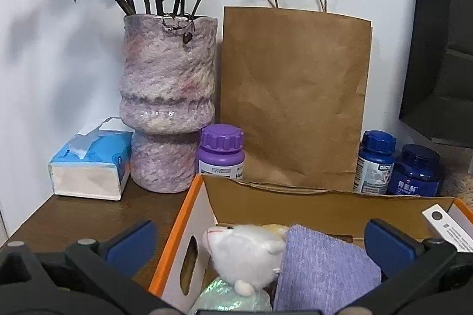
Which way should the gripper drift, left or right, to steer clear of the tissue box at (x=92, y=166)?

Right.

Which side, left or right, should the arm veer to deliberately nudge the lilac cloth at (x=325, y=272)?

Right.

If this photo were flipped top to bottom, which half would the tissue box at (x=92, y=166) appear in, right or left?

Left.

